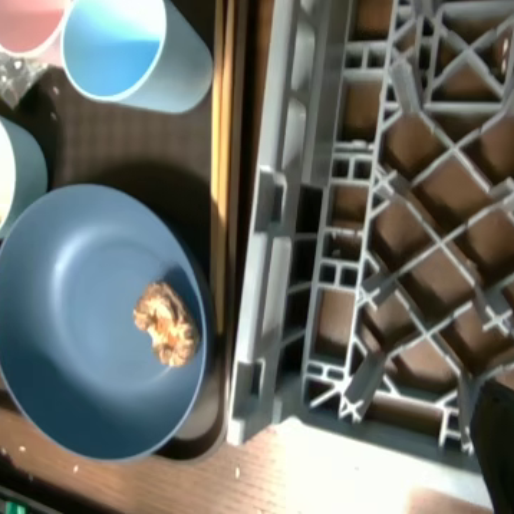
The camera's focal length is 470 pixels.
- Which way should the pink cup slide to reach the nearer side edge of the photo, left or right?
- left
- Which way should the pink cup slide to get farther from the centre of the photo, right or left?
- left
